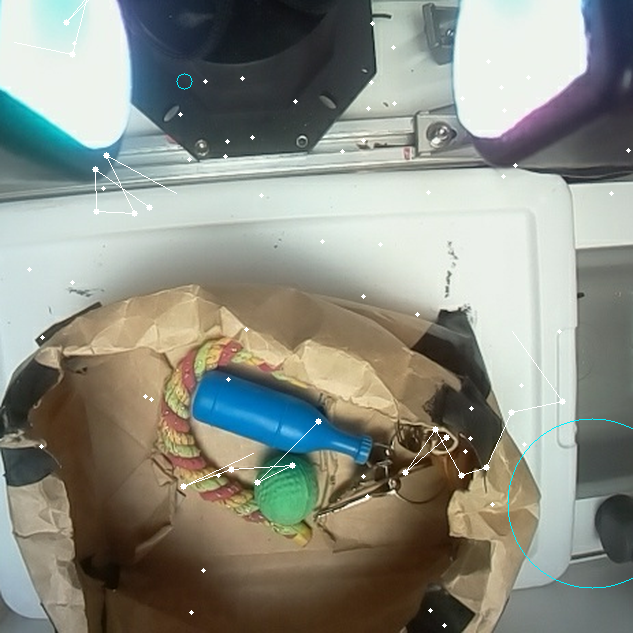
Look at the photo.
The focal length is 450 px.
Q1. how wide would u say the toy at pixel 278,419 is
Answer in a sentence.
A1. I'd put it at 34 mm.

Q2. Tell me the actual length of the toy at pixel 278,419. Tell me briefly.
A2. Roughly 111 mm at its longest.

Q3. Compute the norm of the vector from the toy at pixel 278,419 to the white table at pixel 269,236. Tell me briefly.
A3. Around 114 mm, point to point.

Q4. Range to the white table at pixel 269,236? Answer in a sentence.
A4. It's roughly 288 mm from the lens.

